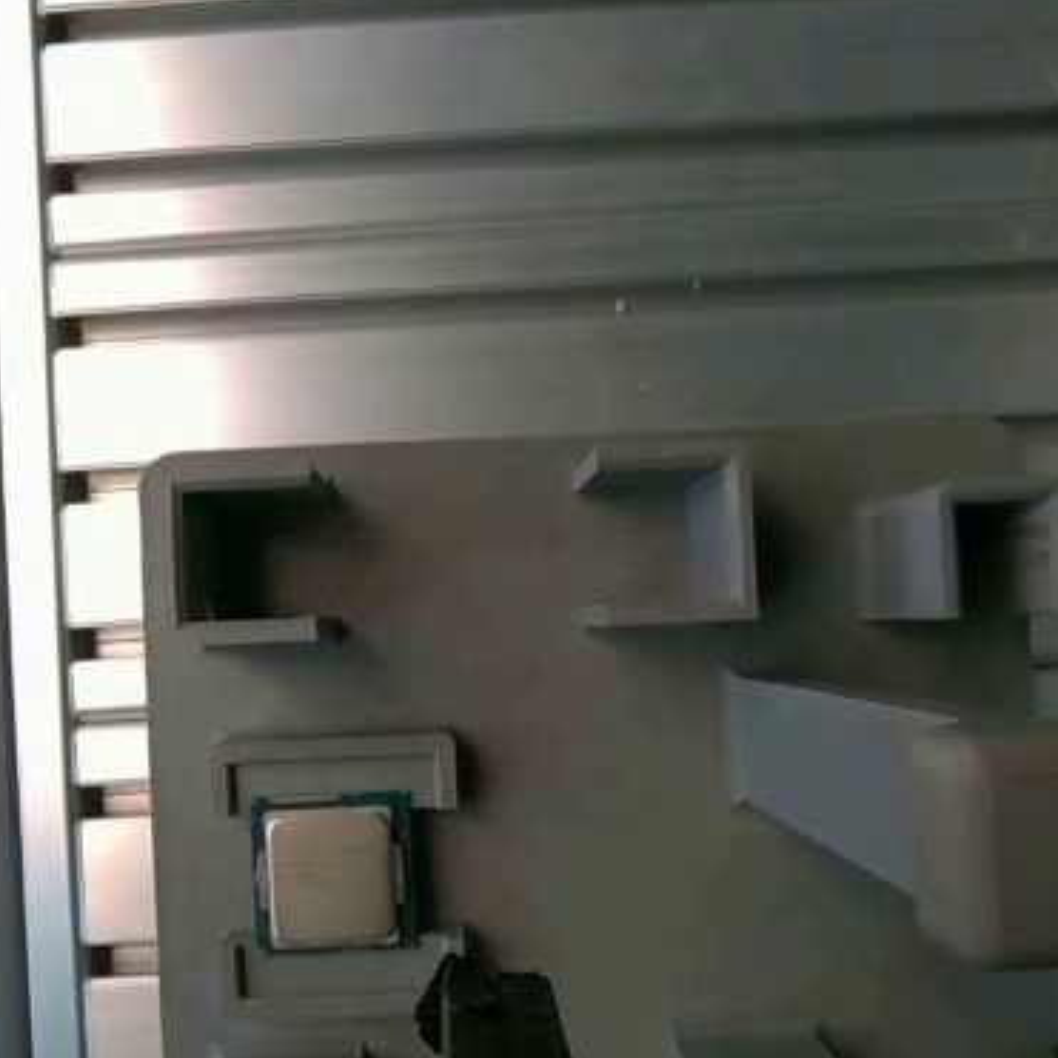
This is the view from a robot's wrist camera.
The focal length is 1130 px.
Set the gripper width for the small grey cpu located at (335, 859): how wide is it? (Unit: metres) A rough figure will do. 0.04 metres
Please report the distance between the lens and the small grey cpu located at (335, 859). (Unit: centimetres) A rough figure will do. 26 centimetres
